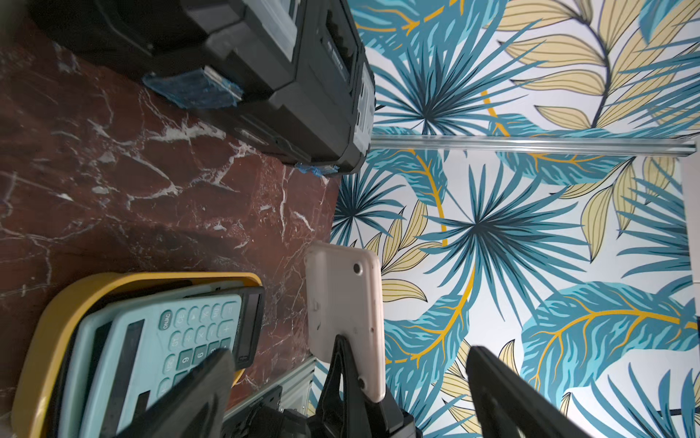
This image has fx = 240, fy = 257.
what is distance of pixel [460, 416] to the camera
Approx. 67.1 centimeters
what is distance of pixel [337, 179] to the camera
Approx. 83.8 centimeters
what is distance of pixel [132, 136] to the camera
Approx. 26.9 centimeters
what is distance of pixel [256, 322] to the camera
Approx. 39.4 centimeters
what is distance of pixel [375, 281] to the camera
Approx. 20.1 centimeters
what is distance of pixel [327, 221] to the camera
Approx. 79.6 centimeters
